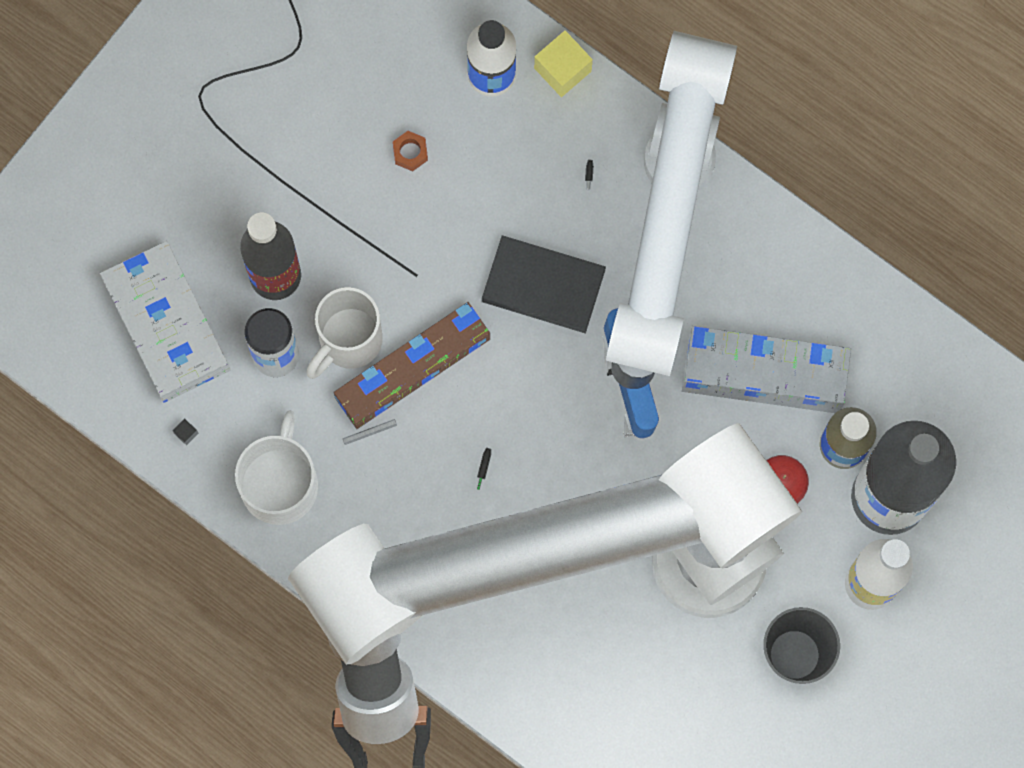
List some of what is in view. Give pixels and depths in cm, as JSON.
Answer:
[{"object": "box", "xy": [766, 369], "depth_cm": 371.5}, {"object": "cube", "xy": [563, 64], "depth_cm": 380.0}]

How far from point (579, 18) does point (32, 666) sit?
116.8cm

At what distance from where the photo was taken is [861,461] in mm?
3746

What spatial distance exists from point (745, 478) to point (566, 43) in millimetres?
790

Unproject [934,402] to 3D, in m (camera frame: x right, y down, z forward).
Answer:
(0.483, 0.021, 3.772)

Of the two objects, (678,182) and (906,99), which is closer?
(678,182)

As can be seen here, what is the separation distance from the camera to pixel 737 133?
4.57 m

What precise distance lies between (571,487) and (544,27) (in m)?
0.55

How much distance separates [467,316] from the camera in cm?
374.9

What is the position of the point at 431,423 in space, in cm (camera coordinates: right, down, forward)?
(-9.2, 4.5, 376.5)

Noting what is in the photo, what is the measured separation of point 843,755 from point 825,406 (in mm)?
393

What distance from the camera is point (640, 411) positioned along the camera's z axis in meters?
3.50

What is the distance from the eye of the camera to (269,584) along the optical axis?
444.3 centimetres

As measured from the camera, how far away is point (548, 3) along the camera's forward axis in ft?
15.11

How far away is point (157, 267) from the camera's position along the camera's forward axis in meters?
3.76

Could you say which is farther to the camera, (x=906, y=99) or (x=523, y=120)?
(x=906, y=99)

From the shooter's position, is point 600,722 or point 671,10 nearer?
point 600,722

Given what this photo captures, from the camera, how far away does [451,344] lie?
3.74 meters
